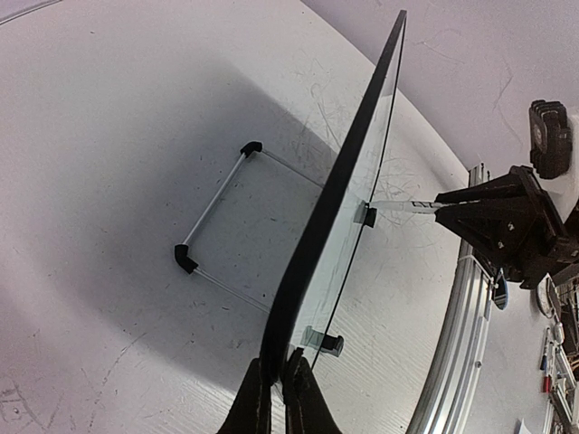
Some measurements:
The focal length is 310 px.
true distance the point at [336, 202] to the point at [528, 343] ... 75 centimeters
Euclidean distance the point at [85, 86] to the point at [165, 351] ... 27 centimeters
the point at [528, 343] vs the point at [110, 26] depth delta ... 19 centimeters
3D distance between the point at [298, 26] and the point at [110, 26] ... 35 centimeters
front-most of the point at [85, 86], the point at [336, 202] ... The point at [336, 202]
shallower of the point at [298, 26] and the point at [122, 30] ... The point at [122, 30]
the point at [165, 351] observed depth ... 21 centimeters
